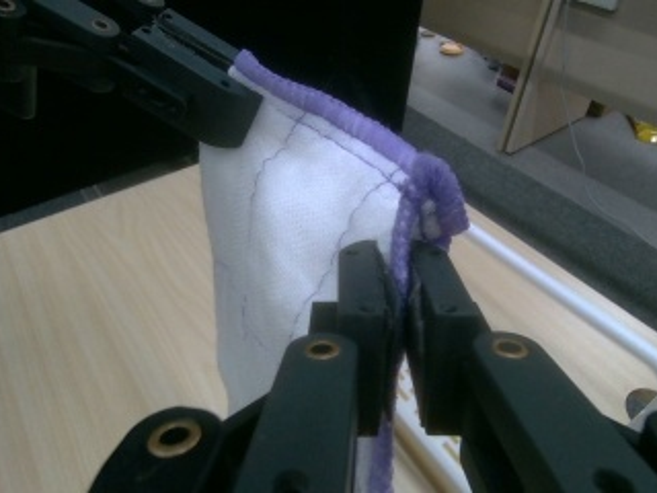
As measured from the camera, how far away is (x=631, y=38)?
49.32 inches

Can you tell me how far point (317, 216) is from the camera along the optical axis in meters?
0.112

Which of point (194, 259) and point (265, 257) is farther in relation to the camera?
point (194, 259)

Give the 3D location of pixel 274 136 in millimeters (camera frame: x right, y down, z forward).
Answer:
(-16, -33, 136)

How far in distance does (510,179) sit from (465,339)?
5.564ft

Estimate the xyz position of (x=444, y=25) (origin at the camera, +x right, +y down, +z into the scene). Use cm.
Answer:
(46.6, -88.5, 176.3)

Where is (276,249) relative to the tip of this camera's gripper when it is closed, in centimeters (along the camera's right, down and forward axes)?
(-2.7, -0.6, 0.3)

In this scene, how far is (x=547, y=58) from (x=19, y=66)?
5.588ft

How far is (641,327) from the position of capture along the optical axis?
0.413 meters

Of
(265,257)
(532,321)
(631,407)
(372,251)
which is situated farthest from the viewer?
(532,321)

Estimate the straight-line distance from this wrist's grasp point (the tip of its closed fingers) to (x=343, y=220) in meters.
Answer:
0.017

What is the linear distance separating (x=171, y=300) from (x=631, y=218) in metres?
1.576

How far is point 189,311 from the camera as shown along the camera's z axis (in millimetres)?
432

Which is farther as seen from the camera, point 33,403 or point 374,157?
point 33,403

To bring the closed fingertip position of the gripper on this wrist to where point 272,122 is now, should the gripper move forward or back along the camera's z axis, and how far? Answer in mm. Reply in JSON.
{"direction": "forward", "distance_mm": 25}

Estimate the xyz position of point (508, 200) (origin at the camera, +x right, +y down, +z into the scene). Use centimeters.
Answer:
(62.9, -16.2, 153.5)

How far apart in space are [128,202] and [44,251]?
0.104m

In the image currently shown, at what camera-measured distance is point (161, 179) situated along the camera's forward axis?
22.68 inches

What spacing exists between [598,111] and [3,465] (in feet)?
7.679

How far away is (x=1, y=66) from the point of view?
4.75 inches

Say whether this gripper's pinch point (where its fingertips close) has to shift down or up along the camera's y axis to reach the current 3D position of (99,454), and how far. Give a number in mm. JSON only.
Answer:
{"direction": "down", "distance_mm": 149}

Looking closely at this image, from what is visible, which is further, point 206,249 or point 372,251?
point 206,249

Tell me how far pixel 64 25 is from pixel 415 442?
32.2 cm

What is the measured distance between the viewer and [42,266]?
473mm

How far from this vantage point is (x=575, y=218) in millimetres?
1466

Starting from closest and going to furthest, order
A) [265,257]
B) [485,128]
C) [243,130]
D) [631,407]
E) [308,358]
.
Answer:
[308,358] → [265,257] → [243,130] → [631,407] → [485,128]

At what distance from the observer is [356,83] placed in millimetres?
1533
